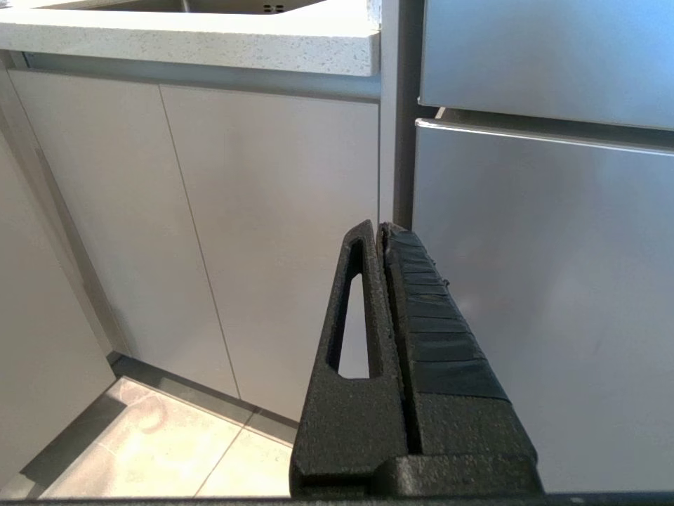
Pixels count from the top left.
The grey fridge door at x=602, y=295 — depth? Answer: around 407 mm
Point x=491, y=145 — depth? Answer: around 380 mm
Point x=539, y=306 — depth? Answer: around 440 mm
Point x=99, y=282 — depth? Answer: around 955 mm
